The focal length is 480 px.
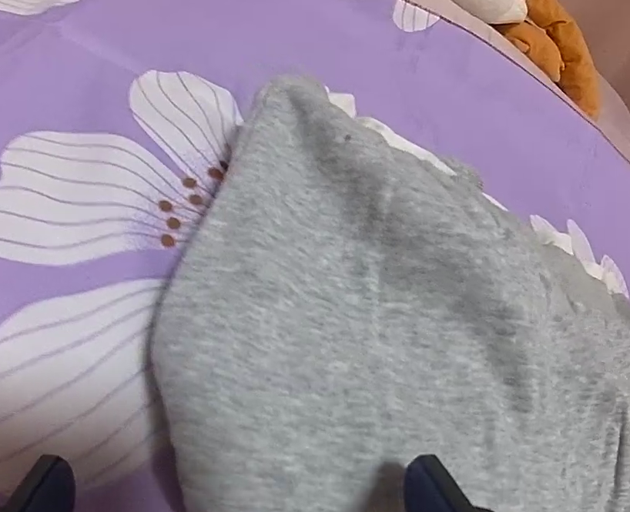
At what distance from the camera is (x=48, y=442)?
103 mm

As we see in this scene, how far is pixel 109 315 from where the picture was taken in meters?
0.136

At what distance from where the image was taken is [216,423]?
111mm

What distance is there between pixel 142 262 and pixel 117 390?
0.159 ft

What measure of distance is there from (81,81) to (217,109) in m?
0.071

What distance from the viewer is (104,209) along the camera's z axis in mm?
159

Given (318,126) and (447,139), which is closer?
(318,126)

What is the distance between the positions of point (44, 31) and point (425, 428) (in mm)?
261

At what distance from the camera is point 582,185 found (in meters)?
0.489

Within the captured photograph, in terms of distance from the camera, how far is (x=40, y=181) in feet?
0.497

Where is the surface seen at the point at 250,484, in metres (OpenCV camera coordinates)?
(-0.015, 0.056, 0.106)

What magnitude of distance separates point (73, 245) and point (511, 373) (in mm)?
155

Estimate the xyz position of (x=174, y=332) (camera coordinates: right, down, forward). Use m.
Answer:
(-0.039, 0.021, 0.125)

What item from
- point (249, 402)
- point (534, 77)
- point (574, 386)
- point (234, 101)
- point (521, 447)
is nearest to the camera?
point (249, 402)

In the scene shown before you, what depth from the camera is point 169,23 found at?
271 mm

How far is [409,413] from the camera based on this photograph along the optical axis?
134mm

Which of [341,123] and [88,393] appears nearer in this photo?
[88,393]

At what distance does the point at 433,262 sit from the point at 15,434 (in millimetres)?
138

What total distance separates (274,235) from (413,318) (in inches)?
2.07

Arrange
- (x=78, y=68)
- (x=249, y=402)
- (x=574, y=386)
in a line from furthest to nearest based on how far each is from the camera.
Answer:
(x=78, y=68)
(x=574, y=386)
(x=249, y=402)

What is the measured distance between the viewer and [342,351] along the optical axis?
0.451 feet

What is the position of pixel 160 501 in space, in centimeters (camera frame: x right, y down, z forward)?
(-4.0, 6.5, 10.9)
